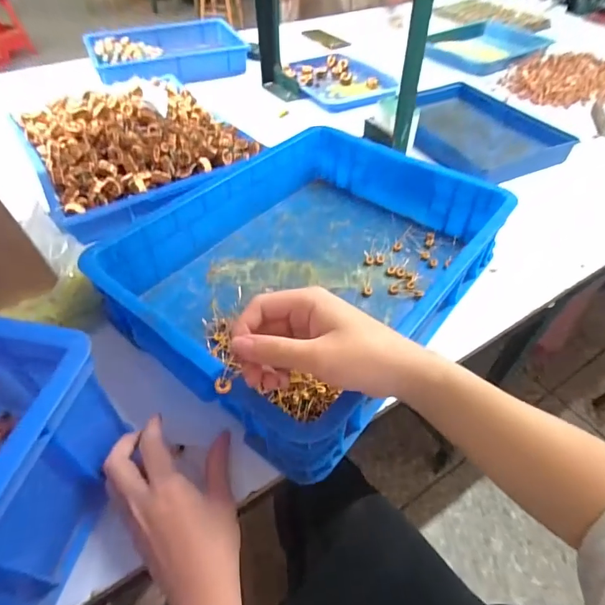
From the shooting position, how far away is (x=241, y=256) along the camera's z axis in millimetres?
557

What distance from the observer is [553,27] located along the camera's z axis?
52.49 inches

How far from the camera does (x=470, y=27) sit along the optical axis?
1.236m

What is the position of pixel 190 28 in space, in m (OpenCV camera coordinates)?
(-0.301, -0.738, 1.096)

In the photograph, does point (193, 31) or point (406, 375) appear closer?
point (406, 375)

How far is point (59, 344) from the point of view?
286mm

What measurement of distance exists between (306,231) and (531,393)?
1025 millimetres

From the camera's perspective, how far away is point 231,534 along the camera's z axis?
31.3 centimetres

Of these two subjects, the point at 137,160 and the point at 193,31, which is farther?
the point at 193,31

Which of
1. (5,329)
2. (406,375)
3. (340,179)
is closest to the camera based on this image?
(406,375)

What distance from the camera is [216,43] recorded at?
1.141 m

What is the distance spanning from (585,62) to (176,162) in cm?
105.5

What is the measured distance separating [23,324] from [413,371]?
280 mm

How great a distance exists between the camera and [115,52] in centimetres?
101.0

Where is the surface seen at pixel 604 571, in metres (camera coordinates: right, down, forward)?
(0.202, 0.179, 0.272)

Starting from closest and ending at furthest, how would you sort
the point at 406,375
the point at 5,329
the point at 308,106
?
the point at 406,375 → the point at 5,329 → the point at 308,106

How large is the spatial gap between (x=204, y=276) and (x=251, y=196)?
0.139 metres

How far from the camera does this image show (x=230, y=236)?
0.580m

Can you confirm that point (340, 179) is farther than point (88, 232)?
Yes

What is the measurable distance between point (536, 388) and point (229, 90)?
120.7cm

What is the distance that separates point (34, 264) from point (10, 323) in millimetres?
174

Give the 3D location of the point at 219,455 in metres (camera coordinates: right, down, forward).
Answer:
(-0.074, 0.136, 0.363)

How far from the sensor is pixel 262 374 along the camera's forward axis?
294 mm
